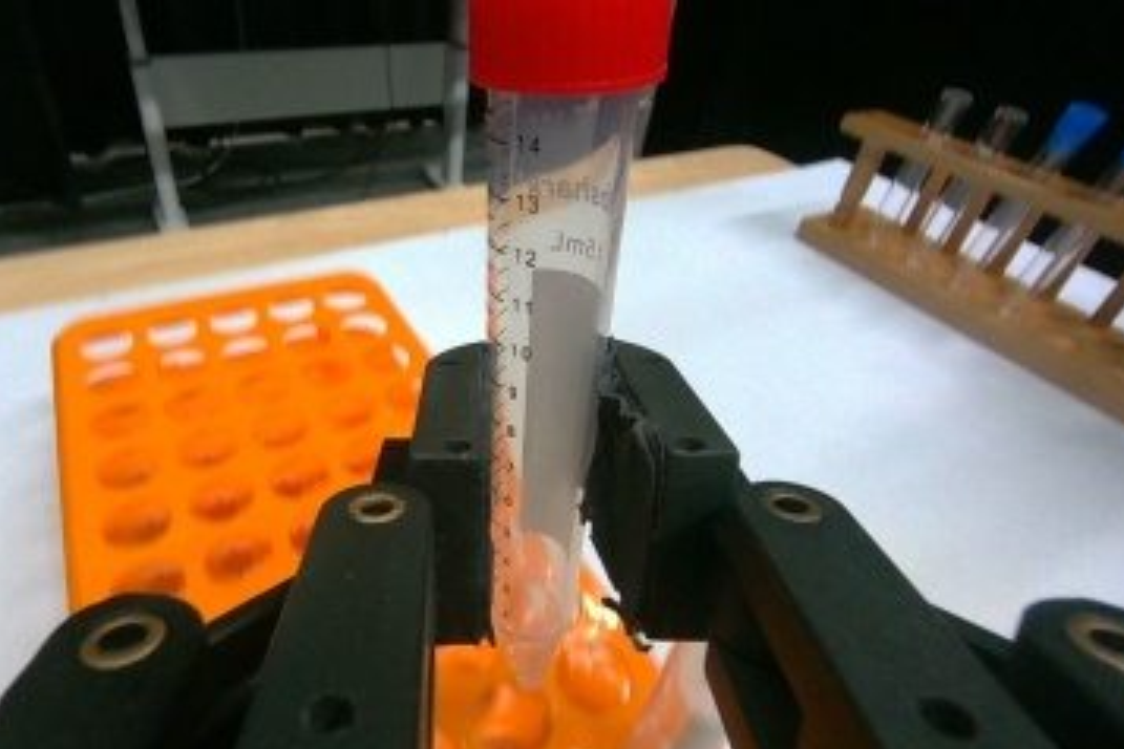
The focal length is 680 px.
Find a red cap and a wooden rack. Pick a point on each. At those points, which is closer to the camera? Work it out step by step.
Red cap: at (549, 45), depth ≈ 6.1 cm
Wooden rack: at (1068, 344), depth ≈ 36.7 cm
Depths: 6.1 < 36.7
Closer: red cap
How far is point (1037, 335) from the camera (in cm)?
37.1
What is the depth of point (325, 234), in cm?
46.1
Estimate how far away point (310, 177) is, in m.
1.953
